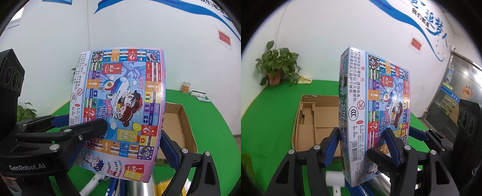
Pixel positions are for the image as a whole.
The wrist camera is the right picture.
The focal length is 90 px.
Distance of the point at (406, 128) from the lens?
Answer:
14.3 cm
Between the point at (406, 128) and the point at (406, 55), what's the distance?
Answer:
116.2 cm
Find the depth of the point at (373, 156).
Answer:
9.0 cm
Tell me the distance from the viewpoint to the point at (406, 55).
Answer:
96.5 cm
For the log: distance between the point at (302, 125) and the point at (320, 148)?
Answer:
30.4 cm
